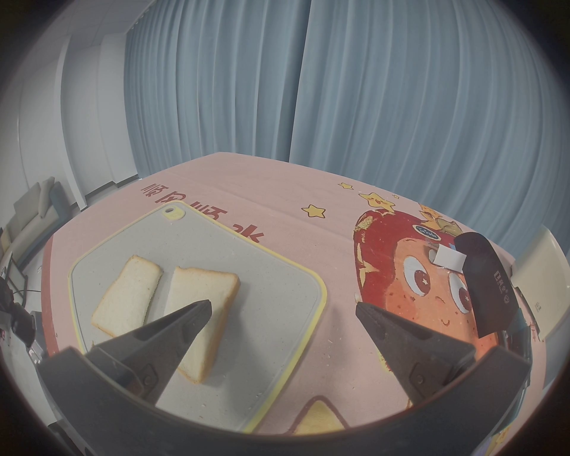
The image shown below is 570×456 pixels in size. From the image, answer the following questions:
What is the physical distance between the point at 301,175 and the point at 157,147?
2199mm

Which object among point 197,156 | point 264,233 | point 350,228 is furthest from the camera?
point 197,156

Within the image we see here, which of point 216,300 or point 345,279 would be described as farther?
point 345,279

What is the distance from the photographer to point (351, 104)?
635mm

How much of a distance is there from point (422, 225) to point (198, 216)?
393 millimetres

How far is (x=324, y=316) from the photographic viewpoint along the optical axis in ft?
0.364

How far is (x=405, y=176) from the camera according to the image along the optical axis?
2.249 feet

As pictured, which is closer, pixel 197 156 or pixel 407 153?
pixel 407 153

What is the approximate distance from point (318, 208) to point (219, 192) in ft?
0.560

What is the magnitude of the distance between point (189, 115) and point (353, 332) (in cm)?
170.8

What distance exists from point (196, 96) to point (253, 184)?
1360 mm

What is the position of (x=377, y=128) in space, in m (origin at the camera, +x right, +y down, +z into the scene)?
(0.470, -0.510, 0.628)

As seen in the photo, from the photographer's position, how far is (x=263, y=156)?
99.3 centimetres

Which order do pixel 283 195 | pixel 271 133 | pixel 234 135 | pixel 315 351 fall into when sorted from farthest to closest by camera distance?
pixel 234 135 → pixel 271 133 → pixel 283 195 → pixel 315 351

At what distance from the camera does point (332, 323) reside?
0.107 metres

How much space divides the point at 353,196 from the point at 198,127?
56.42 inches

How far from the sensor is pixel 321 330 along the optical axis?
0.102m

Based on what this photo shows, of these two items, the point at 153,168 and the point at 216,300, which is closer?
the point at 216,300

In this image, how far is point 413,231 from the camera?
220 millimetres

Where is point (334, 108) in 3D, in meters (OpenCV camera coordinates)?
(0.259, -0.630, 0.663)

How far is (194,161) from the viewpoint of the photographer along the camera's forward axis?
1.351ft

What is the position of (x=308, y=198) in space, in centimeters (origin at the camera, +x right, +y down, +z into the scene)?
(4.2, -5.2, 26.7)

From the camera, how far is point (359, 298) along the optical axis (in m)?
0.125
